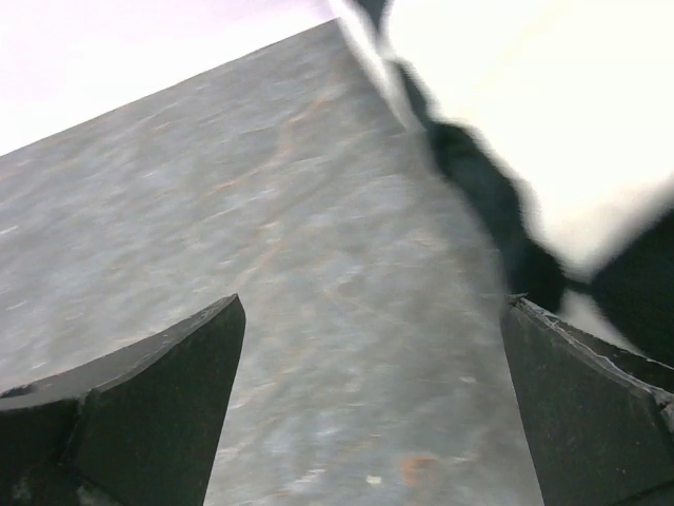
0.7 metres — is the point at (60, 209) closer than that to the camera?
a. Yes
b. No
a.
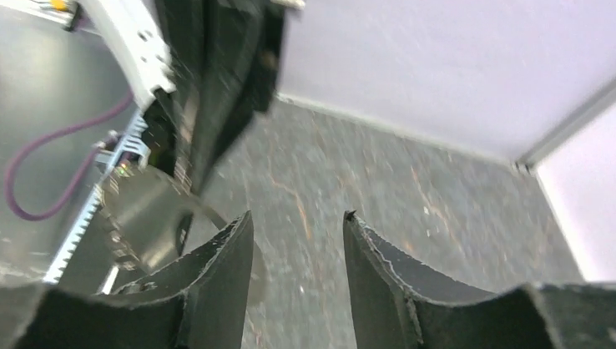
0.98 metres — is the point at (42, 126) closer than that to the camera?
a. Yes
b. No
a.
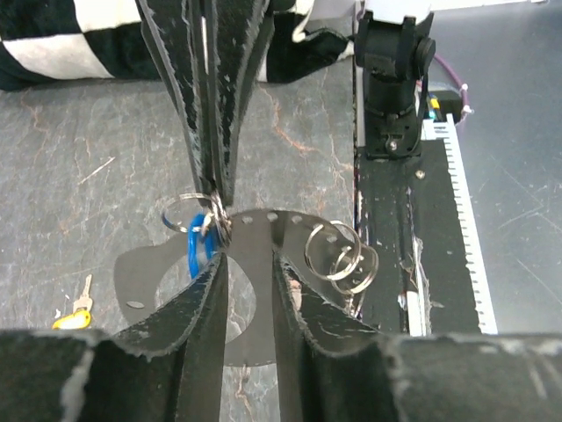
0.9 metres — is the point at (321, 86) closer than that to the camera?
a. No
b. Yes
b.
